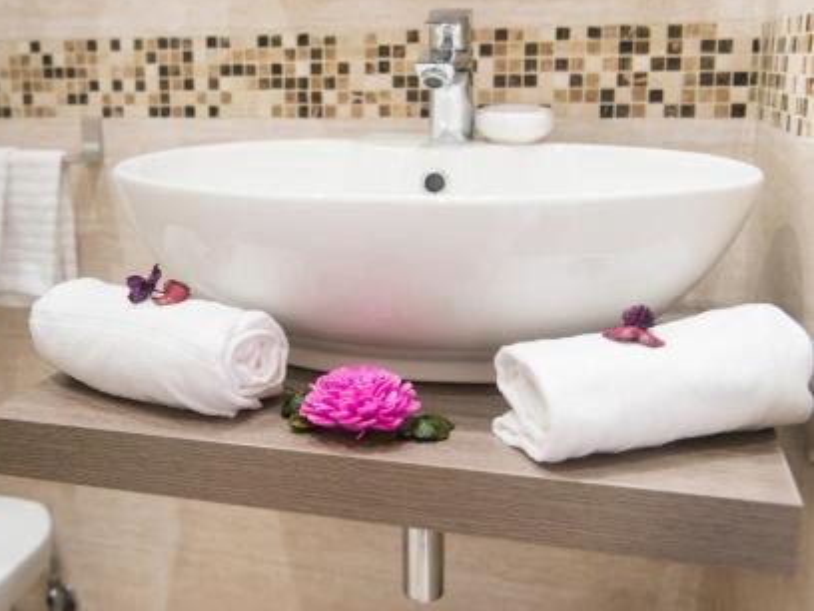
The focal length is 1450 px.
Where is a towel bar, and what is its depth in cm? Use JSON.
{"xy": [70, 158], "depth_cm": 191.3}
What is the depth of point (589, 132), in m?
1.69
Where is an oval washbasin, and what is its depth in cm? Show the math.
Position in the image: (437, 246)
Endpoints: (144, 240), (731, 240)
Span in pixels = 731 − 144 = 587 px
True span ≈ 51.4 cm
Depth = focal length × true span / span in pixels = 1450 × 51.4 / 587 = 127.0 cm
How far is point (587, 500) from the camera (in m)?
1.14
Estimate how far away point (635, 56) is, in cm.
166.1
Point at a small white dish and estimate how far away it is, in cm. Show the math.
Position in the image: (513, 122)
Endpoints: (475, 122), (553, 122)
Span in pixels = 553 − 475 = 78 px
True span ≈ 8.6 cm
Depth = focal length × true span / span in pixels = 1450 × 8.6 / 78 = 159.9 cm
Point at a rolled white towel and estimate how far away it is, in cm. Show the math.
Position in the image: (160, 348)
Endpoints: (30, 322), (284, 372)
Span in pixels = √((284 − 30)² + (372 − 322)²) = 259 px
True span ≈ 22.9 cm
Depth = focal length × true span / span in pixels = 1450 × 22.9 / 259 = 128.2 cm
